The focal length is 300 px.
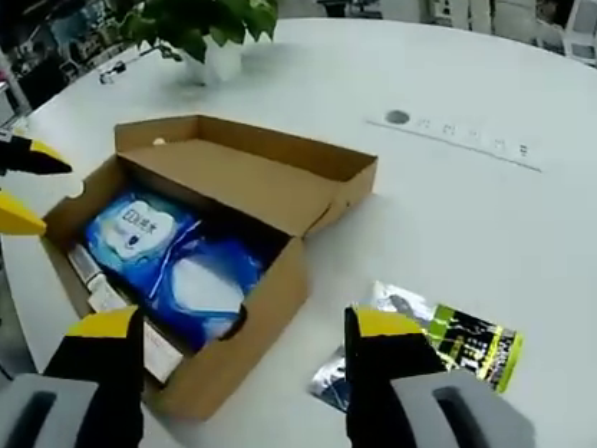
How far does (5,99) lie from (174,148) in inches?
85.83

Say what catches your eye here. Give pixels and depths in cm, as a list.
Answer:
- foil pouch (468, 345): 22.0 cm

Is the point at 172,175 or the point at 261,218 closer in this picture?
the point at 261,218

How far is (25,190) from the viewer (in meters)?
0.518

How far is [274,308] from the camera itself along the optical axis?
223 millimetres

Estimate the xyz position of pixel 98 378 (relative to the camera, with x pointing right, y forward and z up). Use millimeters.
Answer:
(-50, 61, -44)

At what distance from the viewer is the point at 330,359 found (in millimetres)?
238

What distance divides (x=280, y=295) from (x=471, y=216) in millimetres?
232

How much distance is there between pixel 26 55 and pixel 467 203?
6.730 metres

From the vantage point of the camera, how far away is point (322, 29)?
0.815m

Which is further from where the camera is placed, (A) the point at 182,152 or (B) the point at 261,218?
(A) the point at 182,152

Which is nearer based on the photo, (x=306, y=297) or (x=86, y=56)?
(x=306, y=297)

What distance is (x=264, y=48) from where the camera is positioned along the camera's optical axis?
0.772 metres

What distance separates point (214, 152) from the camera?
1.300 ft

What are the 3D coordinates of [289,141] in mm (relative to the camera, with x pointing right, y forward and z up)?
(-10, 371, 103)

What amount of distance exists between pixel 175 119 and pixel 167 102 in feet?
0.970

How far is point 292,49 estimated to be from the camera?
28.55 inches

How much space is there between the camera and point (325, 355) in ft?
0.801
